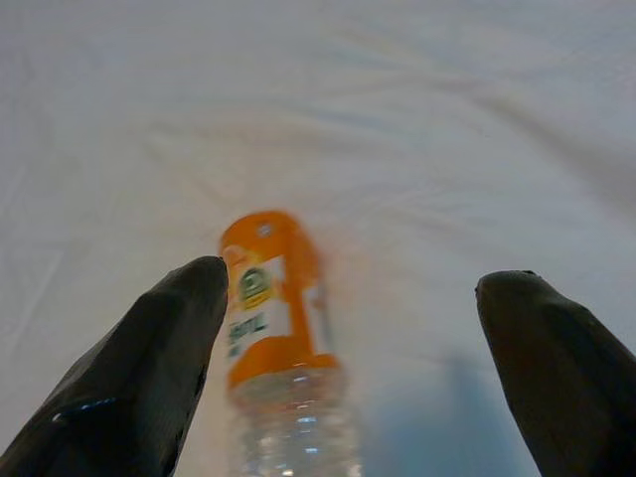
The surface at (342, 266) or the surface at (38, 89): which one is farther away from the camera?
[A] the surface at (342, 266)
[B] the surface at (38, 89)
[B]
The surface at (322, 109) or the surface at (337, 249): which one is farther away from the camera?
[A] the surface at (337, 249)
[B] the surface at (322, 109)
[B]
The white bed @ (417, 119) or the surface at (253, 318): which one is farther away from the camera?
[A] the surface at (253, 318)
[B] the white bed @ (417, 119)
[B]
In this image, is the surface at (369, 195) over 7.5 in away from the camera?
[A] Yes
[B] No
[A]
How far from the camera would you say the surface at (547, 124) is?
[A] 22 in
[B] 10 in
[B]
Estimate the true distance between the surface at (322, 109) and the white bed @ (417, 119).
[A] 1 in
[B] 5 in
[C] 2 in
[D] 3 in
[D]
In three-dimensional space, how far apart are the surface at (547, 124) and the surface at (253, 318)?
[A] 36 in
[B] 18 in
[C] 9 in
[C]
